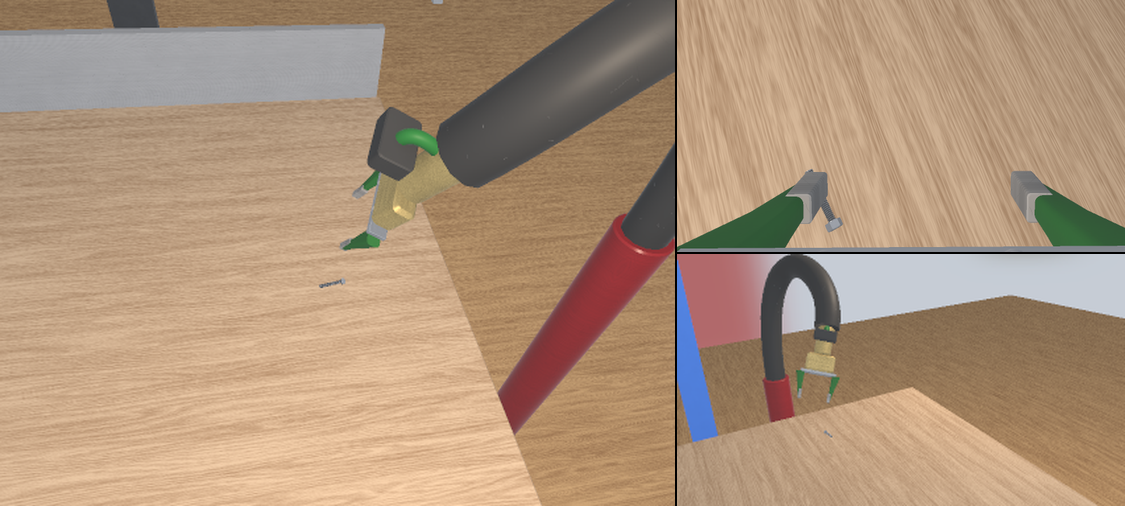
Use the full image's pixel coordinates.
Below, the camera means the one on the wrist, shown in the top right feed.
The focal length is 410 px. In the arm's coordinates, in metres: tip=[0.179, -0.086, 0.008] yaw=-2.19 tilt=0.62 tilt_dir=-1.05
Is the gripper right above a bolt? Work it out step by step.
Bolt: at (829, 215)
Going straight down, the gripper lands at: (869, 221)
Offset right in the image: about -0.023 m
Offset up in the image: about 0.002 m
Image right, in the arm's axes = (cos(yaw), sin(yaw)) = (cos(-2.19), sin(-2.19)) = (-0.580, -0.814)
Image up, in the arm's axes = (-sin(yaw), cos(yaw)) = (0.814, -0.580)
Move = offset right * image right + offset up * image up = -0.023 * (-0.580, -0.814) + 0.002 * (0.814, -0.580) = (0.015, 0.018) m
New position = tip + move = (0.179, -0.086) + (0.015, 0.018) = (0.194, -0.068) m
Length of the move = sqrt(0.015^2 + 0.018^2) = 0.023 m
Lined up (within 0.02 m)? 0.023 >= 0.02, so no
